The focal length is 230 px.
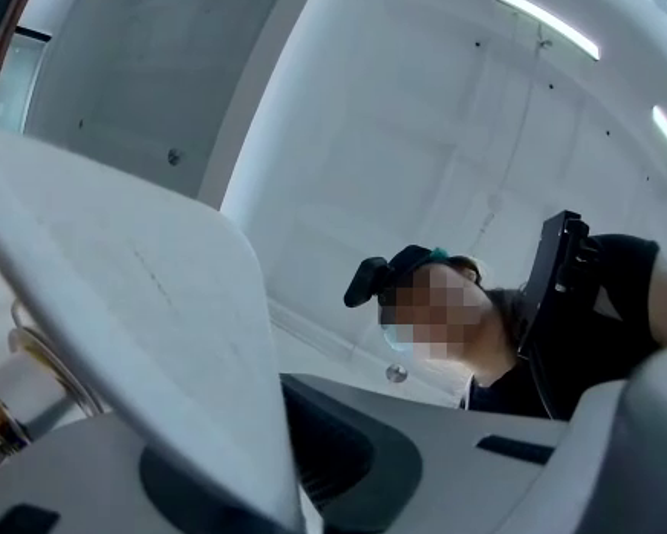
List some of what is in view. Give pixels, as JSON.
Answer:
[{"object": "shade", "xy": [97, 280]}]

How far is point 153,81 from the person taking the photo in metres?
1.62

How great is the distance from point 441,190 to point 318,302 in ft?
5.64

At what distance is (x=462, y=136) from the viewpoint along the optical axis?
6.768ft

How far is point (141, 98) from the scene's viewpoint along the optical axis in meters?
1.67

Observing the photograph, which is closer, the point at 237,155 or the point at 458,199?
the point at 237,155

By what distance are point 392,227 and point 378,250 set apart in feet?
0.88

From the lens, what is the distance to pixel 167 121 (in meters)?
1.72

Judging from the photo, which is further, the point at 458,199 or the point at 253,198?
the point at 458,199

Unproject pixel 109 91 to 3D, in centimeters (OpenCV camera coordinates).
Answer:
(-278.9, -238.1, 164.2)

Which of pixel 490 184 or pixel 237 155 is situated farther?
pixel 490 184

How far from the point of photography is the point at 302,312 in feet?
8.63

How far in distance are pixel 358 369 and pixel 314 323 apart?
78.0 cm

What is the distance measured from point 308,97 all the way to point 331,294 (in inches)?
76.15

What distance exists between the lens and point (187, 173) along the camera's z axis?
1.82 meters

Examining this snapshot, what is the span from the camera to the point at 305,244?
7.982 ft

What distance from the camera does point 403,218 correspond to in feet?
7.54

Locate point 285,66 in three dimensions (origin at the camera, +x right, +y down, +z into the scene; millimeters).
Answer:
(-219, -1160, 1056)
